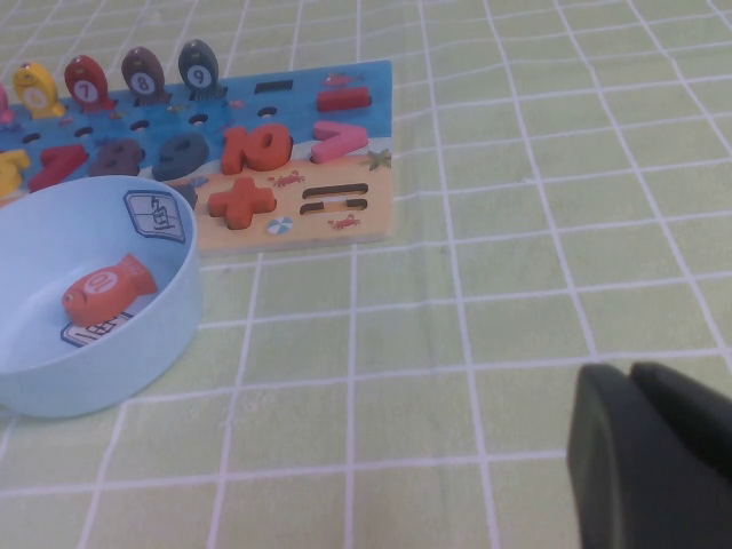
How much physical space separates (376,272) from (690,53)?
0.853ft

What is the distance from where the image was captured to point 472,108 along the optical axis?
1.429 feet

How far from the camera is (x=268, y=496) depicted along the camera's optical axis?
10.33 inches

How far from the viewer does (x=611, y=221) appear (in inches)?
13.31

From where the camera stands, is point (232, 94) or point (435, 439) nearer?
point (435, 439)

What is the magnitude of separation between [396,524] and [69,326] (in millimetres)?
201

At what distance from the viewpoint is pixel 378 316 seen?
0.321 m

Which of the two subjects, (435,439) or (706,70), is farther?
(706,70)

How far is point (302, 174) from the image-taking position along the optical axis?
408 mm

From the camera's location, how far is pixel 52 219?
14.68 inches

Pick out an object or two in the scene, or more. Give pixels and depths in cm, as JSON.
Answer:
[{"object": "blue bowl", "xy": [150, 344], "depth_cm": 30.2}]

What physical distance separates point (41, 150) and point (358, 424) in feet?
1.086

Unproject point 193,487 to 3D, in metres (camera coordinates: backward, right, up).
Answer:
(-0.272, -0.064, -0.081)

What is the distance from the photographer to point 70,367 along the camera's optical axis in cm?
28.5

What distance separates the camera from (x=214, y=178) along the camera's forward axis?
1.382 ft

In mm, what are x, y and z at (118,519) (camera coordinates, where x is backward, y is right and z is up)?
(-269, -92, -92)

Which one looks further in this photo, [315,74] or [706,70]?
[315,74]

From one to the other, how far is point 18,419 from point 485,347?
0.213 meters
